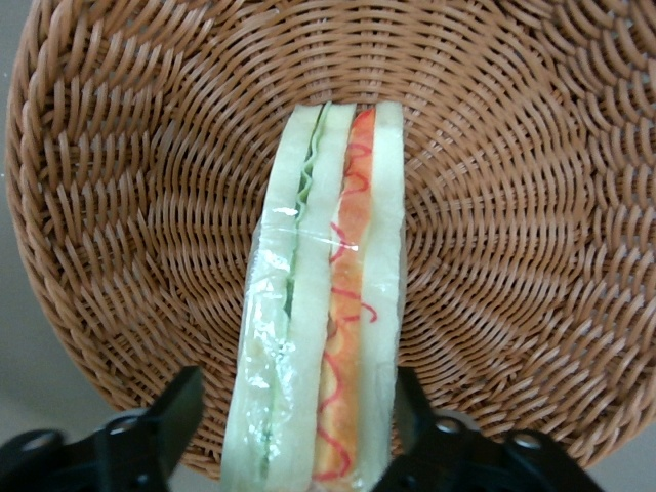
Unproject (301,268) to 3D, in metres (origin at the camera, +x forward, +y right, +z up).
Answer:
(0.133, -0.010, -0.006)

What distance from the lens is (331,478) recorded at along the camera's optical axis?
11.3 cm

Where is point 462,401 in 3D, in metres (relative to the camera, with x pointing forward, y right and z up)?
(0.221, 0.074, -0.084)

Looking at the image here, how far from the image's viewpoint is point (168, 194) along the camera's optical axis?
20.1 cm

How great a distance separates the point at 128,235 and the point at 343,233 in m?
0.13

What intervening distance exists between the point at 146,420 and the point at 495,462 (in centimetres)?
9.7

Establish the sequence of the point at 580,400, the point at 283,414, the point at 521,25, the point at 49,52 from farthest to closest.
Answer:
the point at 580,400, the point at 521,25, the point at 49,52, the point at 283,414

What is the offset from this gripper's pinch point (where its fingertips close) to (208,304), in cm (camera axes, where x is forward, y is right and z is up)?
(5.5, -5.5, 2.3)

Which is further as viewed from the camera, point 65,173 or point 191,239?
point 191,239

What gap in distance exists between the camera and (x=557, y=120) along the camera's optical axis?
17.7cm

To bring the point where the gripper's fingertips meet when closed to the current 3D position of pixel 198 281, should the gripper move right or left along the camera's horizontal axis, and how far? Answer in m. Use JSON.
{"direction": "left", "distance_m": 0.060}

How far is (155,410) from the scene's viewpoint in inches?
4.73

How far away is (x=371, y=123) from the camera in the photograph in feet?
0.51

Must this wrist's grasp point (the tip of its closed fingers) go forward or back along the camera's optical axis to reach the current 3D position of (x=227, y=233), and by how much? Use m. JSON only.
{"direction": "forward", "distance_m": 0.039}

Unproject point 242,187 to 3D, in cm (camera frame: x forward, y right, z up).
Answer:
(19.4, -4.3, 3.1)

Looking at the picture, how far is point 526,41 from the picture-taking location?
0.17 m

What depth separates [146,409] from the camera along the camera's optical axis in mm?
120

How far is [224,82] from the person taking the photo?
18.1cm

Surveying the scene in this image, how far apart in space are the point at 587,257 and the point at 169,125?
212 millimetres

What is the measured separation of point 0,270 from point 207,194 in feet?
0.47

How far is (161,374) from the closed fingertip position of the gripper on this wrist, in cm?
9.1

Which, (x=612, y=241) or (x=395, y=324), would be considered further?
(x=612, y=241)

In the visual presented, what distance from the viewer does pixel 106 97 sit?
167 mm

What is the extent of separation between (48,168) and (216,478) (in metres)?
0.17

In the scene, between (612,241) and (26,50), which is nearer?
(26,50)

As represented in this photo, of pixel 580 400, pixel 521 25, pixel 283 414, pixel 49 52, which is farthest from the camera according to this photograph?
pixel 580 400

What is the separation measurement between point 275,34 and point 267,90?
0.02 m
